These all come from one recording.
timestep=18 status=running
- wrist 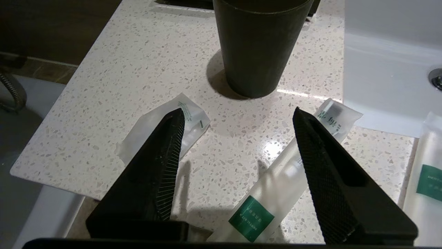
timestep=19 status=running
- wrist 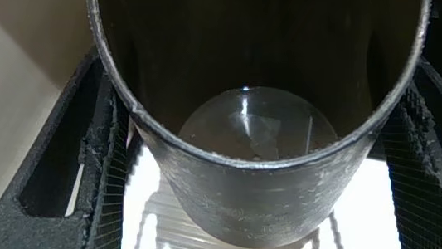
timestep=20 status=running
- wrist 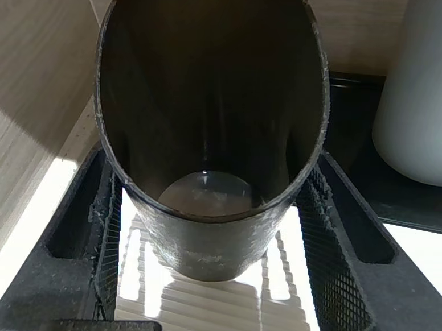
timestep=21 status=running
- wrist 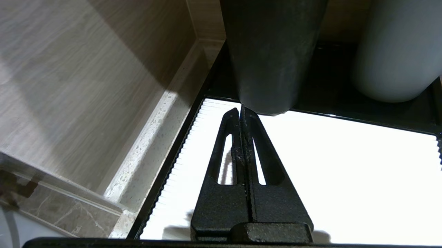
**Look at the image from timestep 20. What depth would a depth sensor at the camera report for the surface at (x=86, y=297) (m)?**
0.059 metres

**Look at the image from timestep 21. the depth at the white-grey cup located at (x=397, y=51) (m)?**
0.155 metres

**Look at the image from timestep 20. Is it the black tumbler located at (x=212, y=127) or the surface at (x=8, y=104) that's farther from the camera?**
the surface at (x=8, y=104)

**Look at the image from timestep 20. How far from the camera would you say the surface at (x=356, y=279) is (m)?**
0.067 metres

